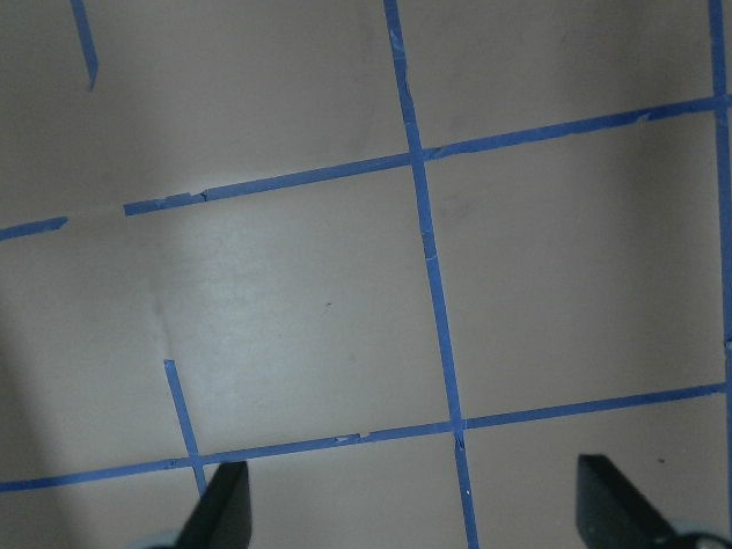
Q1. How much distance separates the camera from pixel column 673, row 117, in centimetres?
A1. about 41.8 cm

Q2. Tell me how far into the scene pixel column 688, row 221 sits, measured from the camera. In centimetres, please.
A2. about 43.5 cm

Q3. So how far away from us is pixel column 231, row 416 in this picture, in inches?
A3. about 19.5 in

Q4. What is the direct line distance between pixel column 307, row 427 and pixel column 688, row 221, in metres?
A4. about 0.370 m

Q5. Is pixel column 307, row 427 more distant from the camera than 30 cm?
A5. yes

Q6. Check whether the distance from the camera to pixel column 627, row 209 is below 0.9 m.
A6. yes

